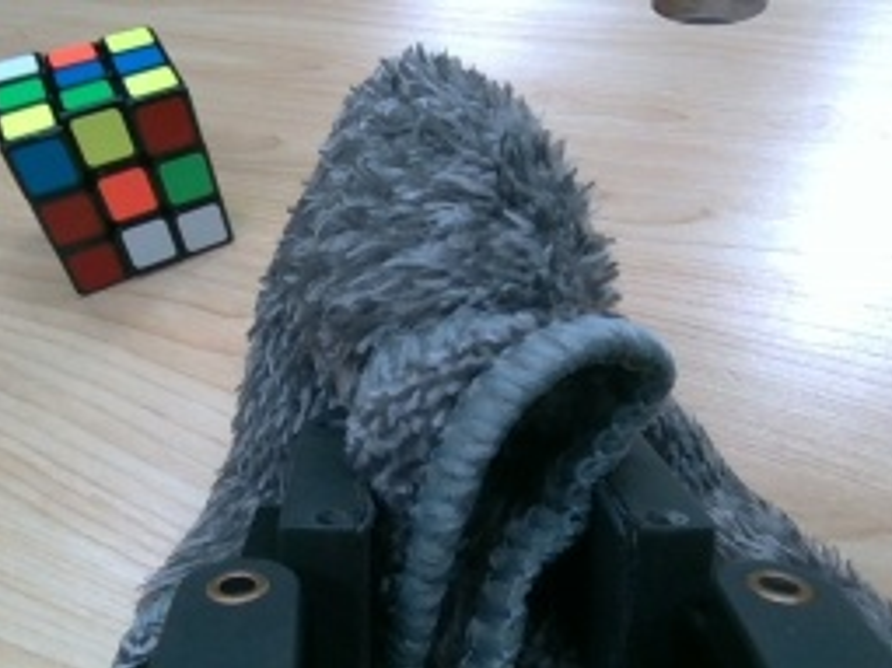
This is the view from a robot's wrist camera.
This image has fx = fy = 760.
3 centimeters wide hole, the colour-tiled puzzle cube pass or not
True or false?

False

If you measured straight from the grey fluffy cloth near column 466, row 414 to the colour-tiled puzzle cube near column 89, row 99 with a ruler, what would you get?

Around 20.1 centimeters

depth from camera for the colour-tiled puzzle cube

Around 22.1 centimeters

